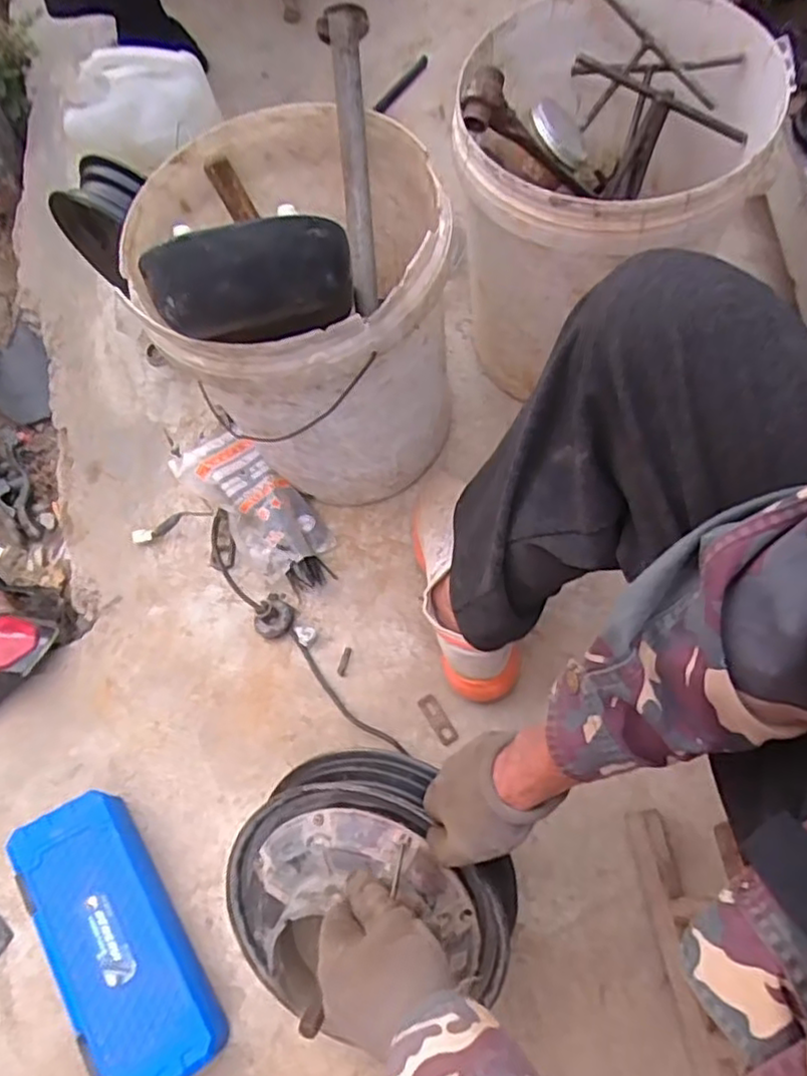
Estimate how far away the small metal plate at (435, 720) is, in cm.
81.2
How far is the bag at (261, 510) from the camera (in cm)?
90.7
